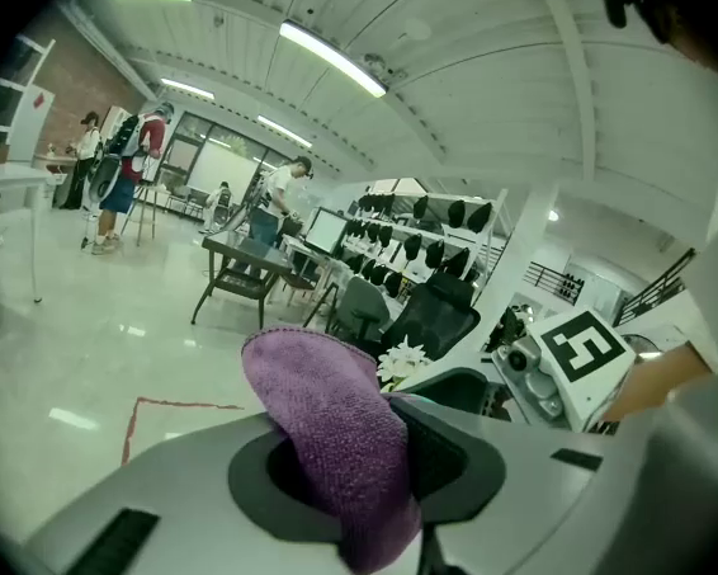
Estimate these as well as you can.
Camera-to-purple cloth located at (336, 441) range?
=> 0.06 meters
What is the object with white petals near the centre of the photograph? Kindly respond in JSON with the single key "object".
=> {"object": "flower"}
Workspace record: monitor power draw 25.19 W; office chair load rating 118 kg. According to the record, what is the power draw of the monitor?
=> 25.19 W
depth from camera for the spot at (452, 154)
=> 2.35 meters
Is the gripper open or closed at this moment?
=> Closed on a soft item
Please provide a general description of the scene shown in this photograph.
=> The photograph shows a wide, distorted view of a bright indoor workspace with a white ceiling, a glossy pale floor and several people standing in the background. Tables, chairs, a monitor and white shelves holding rows of dark items occupy the middle of the room. In the foreground, the gripper is holding a soft purple item.
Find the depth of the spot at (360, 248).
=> 2.51 meters
